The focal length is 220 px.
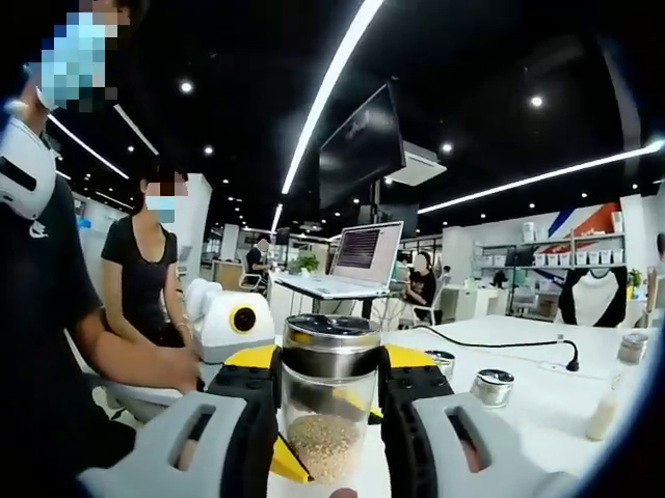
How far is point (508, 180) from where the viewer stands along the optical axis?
3.107 metres

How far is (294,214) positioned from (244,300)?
6.264 m

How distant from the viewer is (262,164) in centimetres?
421.2

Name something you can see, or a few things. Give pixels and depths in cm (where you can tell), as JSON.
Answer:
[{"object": "laptop", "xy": [357, 259], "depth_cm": 83.9}, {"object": "cable plug", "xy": [569, 364]}, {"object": "bottle", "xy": [329, 415], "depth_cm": 8.5}]

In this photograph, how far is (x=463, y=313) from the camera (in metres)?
2.800

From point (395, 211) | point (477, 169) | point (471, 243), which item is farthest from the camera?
point (471, 243)

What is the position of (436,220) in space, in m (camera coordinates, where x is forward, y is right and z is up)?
(5.279, 2.802, 0.746)

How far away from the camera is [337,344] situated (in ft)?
0.294

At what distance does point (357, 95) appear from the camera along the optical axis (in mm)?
2283

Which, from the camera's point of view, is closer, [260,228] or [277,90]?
[277,90]

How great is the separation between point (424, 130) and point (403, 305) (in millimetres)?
2441

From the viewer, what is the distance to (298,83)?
2074mm

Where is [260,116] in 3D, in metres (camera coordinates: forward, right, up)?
(2.735, -1.044, 1.975)

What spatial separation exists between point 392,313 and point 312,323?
2323 millimetres

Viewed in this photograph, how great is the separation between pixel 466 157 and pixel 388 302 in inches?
110.65

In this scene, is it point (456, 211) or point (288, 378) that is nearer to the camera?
point (288, 378)

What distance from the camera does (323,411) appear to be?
85 mm

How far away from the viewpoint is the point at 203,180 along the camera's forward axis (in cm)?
421.0
